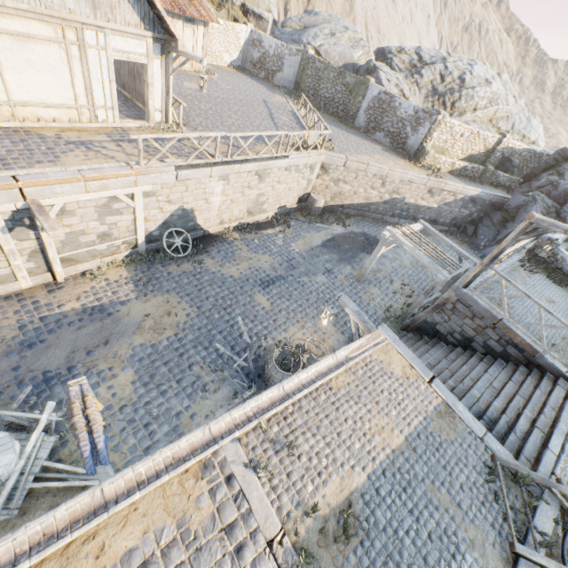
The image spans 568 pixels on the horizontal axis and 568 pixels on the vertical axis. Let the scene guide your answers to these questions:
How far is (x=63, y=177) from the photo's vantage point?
775cm

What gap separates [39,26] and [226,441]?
12.1 meters

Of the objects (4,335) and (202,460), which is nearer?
(202,460)

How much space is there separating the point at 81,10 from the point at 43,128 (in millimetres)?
3703

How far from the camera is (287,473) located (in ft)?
14.8

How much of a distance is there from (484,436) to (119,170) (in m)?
11.8

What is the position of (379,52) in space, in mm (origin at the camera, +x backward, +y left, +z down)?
(-26938, -9049, -21929)

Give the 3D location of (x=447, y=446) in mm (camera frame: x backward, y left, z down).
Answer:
(-5621, -3241, 3223)

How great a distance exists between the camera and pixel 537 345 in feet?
29.0

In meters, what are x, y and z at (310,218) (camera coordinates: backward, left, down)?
(-16.69, -1.54, -3.83)

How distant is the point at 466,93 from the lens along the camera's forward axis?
24328 mm

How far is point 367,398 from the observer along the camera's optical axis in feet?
19.2

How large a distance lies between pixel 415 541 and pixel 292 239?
41.1 ft

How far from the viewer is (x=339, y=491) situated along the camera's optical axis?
14.9 ft

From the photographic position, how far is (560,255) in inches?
508

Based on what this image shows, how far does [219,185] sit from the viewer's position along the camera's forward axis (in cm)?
1191

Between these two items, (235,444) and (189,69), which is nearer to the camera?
(235,444)

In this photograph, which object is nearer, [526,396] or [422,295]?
[526,396]

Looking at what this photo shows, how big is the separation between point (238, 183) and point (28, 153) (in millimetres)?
6945

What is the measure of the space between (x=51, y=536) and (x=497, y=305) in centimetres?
1225

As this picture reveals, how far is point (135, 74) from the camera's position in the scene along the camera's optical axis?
12.4 metres

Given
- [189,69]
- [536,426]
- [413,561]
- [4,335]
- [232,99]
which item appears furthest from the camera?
[189,69]

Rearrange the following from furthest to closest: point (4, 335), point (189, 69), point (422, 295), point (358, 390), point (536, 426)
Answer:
point (189, 69) → point (422, 295) → point (4, 335) → point (536, 426) → point (358, 390)
